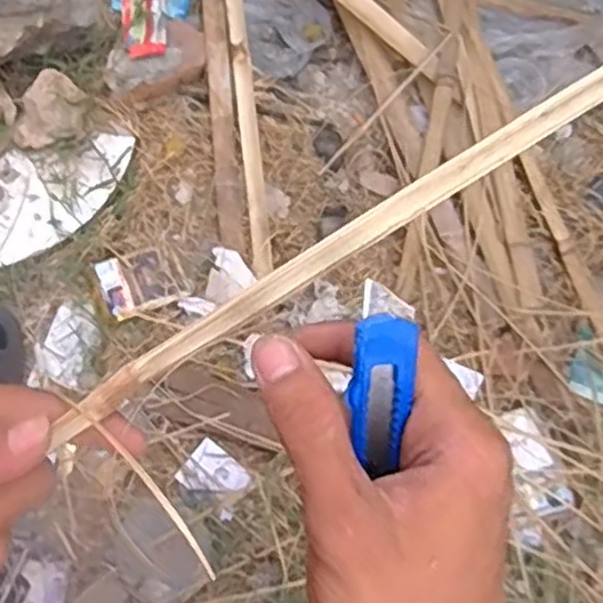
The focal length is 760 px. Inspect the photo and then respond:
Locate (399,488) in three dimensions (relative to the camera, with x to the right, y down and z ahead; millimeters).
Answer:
(29, 59, 271)

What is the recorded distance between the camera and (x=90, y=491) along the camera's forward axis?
0.78 metres

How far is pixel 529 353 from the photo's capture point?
0.85 m

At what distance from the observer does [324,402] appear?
259 millimetres

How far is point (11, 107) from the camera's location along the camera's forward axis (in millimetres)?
817

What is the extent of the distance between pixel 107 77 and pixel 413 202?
26.10 inches

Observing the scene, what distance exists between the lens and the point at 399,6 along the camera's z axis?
925mm

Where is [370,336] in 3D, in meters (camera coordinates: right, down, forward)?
(0.022, 0.010, 0.272)

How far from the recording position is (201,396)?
2.591 ft

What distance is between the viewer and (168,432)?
2.600 feet

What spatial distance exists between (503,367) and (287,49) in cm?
43.7

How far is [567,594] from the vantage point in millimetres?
804

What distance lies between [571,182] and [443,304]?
210 millimetres

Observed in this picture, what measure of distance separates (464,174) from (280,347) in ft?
0.30

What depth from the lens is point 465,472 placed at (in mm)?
272

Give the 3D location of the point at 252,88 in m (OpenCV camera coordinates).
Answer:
(-0.059, -0.256, 0.886)
